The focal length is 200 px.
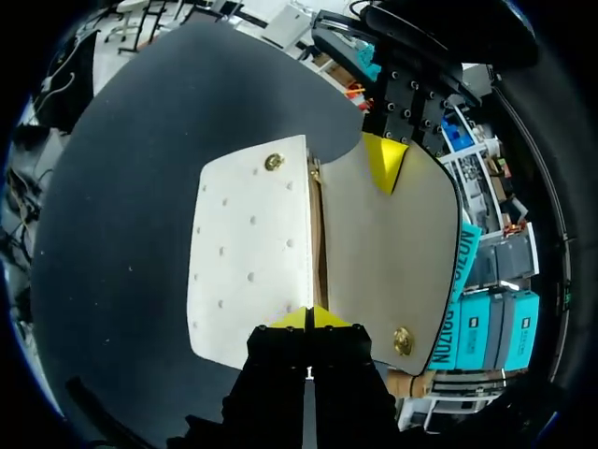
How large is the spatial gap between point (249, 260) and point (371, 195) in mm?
109

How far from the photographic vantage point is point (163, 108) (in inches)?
7.14

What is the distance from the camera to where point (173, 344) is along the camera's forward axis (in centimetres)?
15.2

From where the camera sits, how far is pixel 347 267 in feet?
0.516

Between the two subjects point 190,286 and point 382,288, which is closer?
point 382,288

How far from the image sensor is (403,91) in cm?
8.7

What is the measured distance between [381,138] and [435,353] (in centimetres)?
103.4

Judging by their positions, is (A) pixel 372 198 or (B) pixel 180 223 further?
(B) pixel 180 223

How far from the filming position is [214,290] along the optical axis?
6.36 inches

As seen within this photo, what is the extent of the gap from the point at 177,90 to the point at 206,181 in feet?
0.610

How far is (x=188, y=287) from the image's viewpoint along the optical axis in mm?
175

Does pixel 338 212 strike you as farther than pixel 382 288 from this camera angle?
Yes

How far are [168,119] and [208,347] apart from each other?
0.943 feet

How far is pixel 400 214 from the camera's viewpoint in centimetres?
11.3

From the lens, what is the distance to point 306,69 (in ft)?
1.499

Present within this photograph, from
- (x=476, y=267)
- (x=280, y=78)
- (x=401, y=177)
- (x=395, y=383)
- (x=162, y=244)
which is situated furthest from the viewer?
(x=476, y=267)

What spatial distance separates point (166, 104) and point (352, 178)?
0.927 feet

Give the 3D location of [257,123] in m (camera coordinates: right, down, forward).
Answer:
(-0.089, -0.185, 0.294)

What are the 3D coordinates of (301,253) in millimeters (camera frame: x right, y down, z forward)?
(-6, 16, 145)

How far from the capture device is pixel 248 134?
277 mm

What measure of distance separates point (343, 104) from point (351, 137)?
0.147m

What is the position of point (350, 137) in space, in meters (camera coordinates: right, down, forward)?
(0.117, -0.270, 0.507)

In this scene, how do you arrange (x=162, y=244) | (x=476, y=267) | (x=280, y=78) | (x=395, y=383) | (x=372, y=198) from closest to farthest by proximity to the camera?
(x=372, y=198), (x=162, y=244), (x=280, y=78), (x=395, y=383), (x=476, y=267)
